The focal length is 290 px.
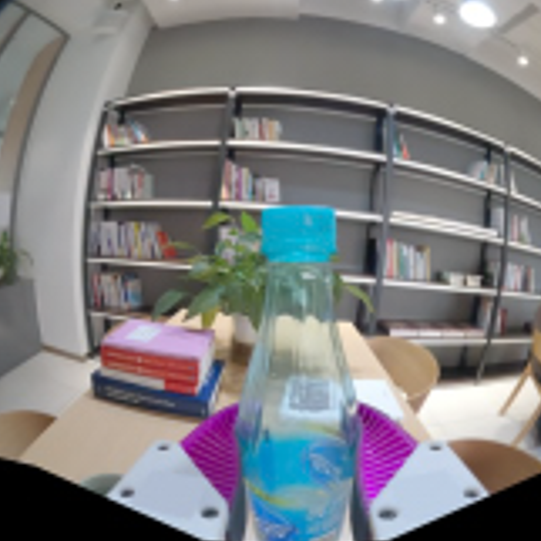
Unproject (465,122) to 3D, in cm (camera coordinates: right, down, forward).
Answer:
(170.3, -137.3, 194.7)

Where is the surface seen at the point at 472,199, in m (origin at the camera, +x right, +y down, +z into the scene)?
(1.678, -0.626, 2.000)

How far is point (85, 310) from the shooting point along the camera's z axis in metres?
2.012

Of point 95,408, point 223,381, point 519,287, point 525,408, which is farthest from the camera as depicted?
point 519,287

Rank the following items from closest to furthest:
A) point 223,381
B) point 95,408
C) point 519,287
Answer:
point 95,408 → point 223,381 → point 519,287

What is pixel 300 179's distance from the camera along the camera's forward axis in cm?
207.8

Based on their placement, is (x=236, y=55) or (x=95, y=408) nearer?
(x=95, y=408)

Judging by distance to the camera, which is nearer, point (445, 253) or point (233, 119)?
point (233, 119)

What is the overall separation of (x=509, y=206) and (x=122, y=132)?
10.095 feet

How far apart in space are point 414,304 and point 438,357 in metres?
0.593

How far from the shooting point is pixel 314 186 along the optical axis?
207.8 cm

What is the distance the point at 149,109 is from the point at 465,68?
2980mm

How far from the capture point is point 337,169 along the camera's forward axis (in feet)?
6.740

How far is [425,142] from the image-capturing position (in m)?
1.975

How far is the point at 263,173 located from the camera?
82.10 inches

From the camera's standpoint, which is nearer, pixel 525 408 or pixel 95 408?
pixel 95 408

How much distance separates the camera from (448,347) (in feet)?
7.243

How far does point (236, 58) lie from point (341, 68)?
87.4cm

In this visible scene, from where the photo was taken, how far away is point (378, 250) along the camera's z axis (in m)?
1.879

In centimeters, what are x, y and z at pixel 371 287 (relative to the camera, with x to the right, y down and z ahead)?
(72.5, 11.7, 203.5)

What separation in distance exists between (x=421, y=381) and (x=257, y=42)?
269.6cm

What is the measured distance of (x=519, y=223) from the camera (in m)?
1.824

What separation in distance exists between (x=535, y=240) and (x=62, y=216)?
166.88 inches
